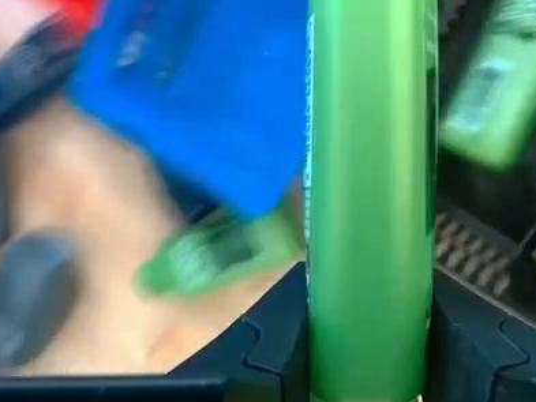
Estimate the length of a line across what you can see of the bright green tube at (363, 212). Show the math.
Physical size ≈ 2.5 cm
Opposite edges: (306, 211), (433, 214)
Apparent size = √((433 − 306)² + (214 − 211)²) = 127 px
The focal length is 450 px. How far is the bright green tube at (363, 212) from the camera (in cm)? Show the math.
Distance = focal length × physical size / apparent size = 450 × 2.5 / 127 = 8.9 cm
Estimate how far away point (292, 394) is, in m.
0.069
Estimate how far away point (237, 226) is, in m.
0.226
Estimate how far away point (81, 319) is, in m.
0.297
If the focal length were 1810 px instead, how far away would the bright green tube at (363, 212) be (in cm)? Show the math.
Distance = focal length × physical size / apparent size = 1810 × 2.5 / 127 = 35.6 cm
